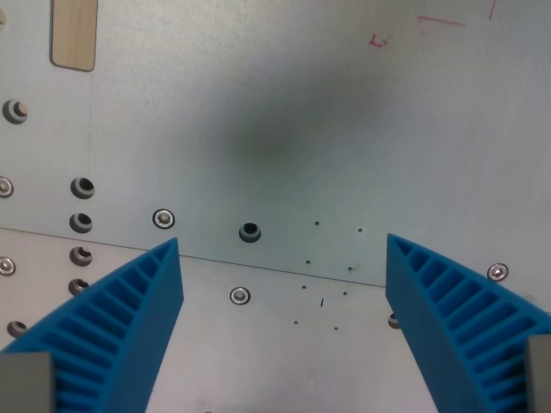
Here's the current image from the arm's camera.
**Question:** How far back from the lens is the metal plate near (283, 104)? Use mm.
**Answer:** 423 mm

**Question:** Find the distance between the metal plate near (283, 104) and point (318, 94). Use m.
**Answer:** 0.029 m

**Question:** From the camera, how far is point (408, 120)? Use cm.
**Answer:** 43.0 cm

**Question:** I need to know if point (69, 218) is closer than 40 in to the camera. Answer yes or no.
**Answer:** yes

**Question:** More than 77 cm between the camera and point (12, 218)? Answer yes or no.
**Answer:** no

